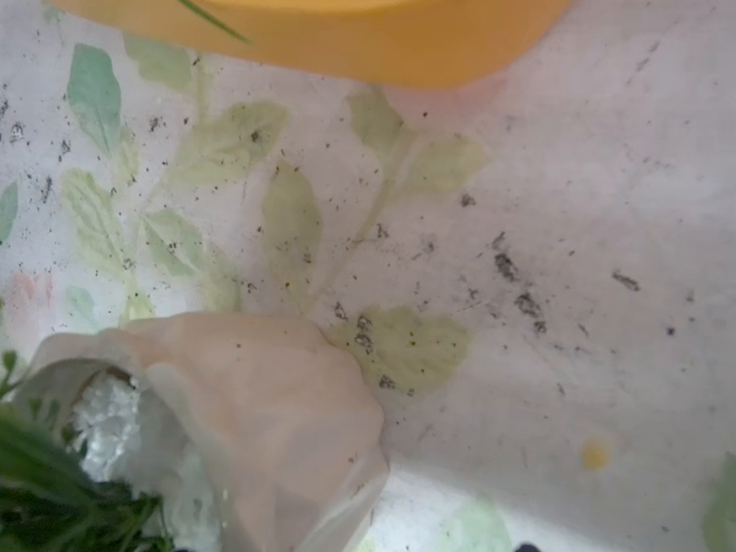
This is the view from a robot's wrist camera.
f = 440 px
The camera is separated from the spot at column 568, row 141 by 0.136 m.
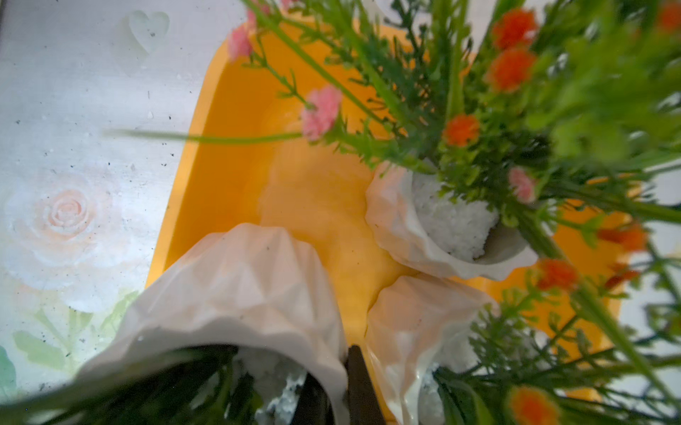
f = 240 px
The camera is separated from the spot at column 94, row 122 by 0.202 m.
